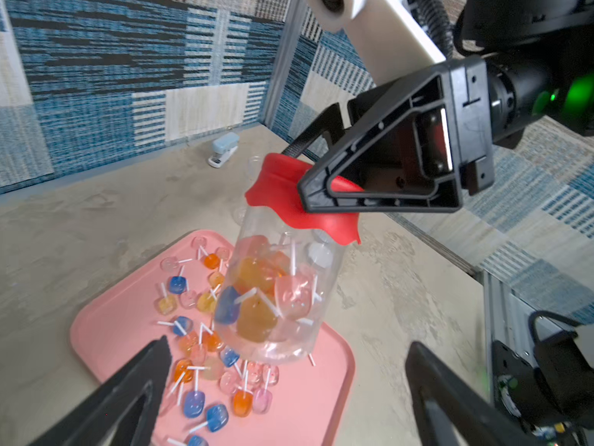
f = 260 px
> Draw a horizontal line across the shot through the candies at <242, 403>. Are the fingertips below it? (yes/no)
no
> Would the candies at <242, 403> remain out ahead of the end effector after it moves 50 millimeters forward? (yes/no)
yes
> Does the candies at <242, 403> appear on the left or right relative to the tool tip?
left
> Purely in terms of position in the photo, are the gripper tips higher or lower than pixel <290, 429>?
higher
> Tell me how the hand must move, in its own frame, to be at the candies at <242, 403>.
left 50 millimeters / down 220 millimeters / forward 101 millimeters
